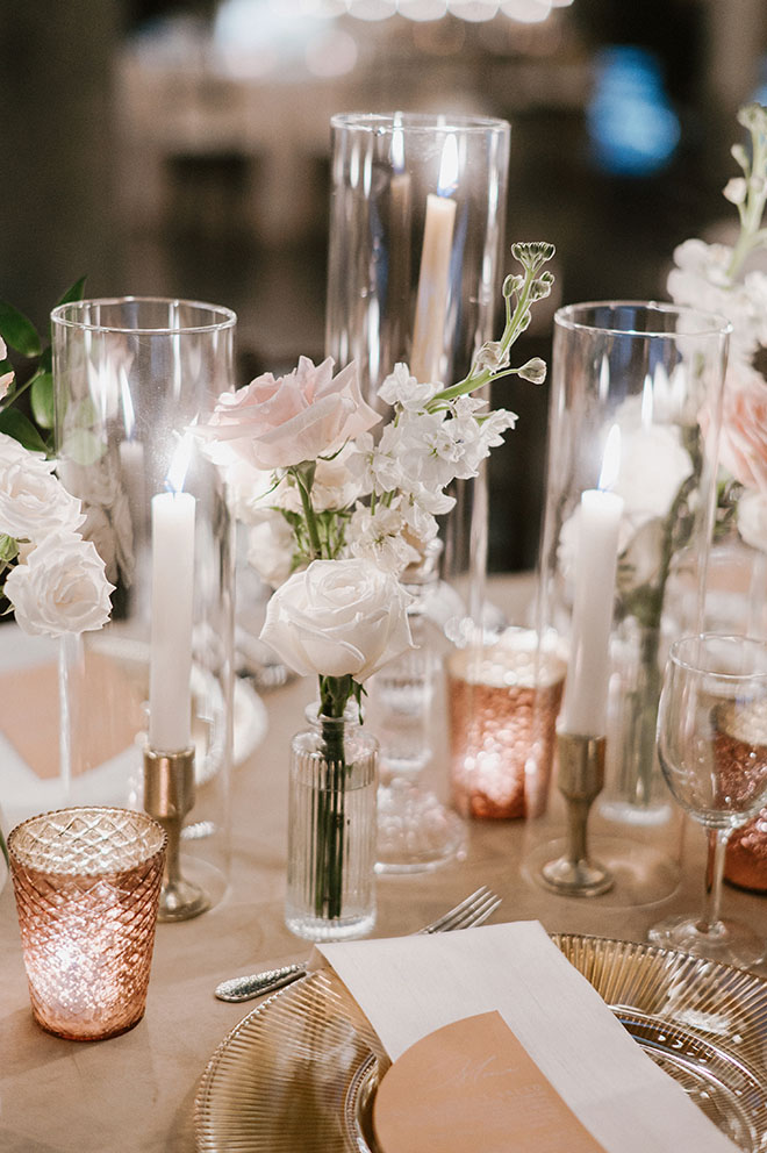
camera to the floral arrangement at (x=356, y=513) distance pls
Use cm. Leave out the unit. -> 90.5
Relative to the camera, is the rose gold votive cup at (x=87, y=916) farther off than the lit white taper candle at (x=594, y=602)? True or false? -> False
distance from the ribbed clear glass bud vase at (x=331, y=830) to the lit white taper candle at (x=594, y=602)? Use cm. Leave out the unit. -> 17.6
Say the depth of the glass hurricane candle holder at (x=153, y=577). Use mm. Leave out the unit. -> 928
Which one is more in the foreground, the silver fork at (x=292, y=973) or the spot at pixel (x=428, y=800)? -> silver fork at (x=292, y=973)
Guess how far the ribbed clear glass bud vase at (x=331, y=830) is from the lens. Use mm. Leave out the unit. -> 927
